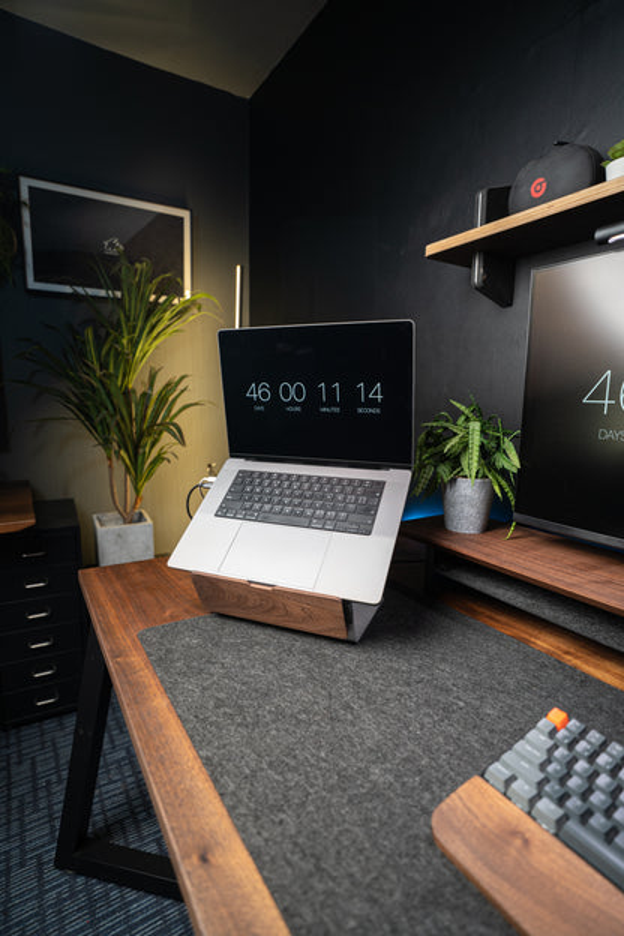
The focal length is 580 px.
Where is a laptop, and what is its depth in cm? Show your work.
Position in the image: (309, 458)
Edges: (276, 584), (345, 323)
Size in the image = √((345 - 276)² + (584 - 323)²) = 270 px
Physical size ≈ 44.0 cm
Depth = focal length · physical size / size in the image = 580 · 44.0 / 270 = 94.5 cm
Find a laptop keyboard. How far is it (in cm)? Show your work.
Position in the image: (303, 501)
Edges: (224, 497), (378, 506)
Size in the image = √((378 - 224)² + (506 - 497)²) = 154 px
Physical size ≈ 25.0 cm
Depth = focal length · physical size / size in the image = 580 · 25.0 / 154 = 94.2 cm
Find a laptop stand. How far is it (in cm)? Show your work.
Position in the image: (284, 606)
Edges: (195, 588), (369, 623)
Size in the image = √((369 - 195)² + (623 - 588)²) = 177 px
Physical size ≈ 25.2 cm
Depth = focal length · physical size / size in the image = 580 · 25.2 / 177 = 82.6 cm
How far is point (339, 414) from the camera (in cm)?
97.0
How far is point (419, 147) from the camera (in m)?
1.411
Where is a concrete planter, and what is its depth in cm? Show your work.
Position in the image: (123, 537)
Edges: (96, 537), (153, 539)
Size in the image = √((153 - 96)² + (539 - 537)²) = 57 px
Physical size ≈ 19.3 cm
Depth = focal length · physical size / size in the image = 580 · 19.3 / 57 = 196.4 cm
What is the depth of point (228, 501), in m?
0.968
